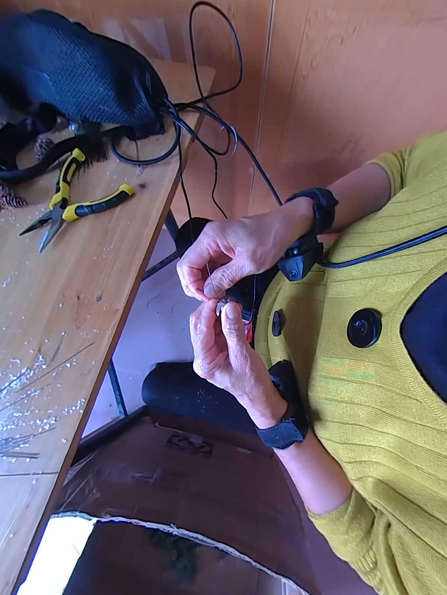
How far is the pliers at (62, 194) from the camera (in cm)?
30.9
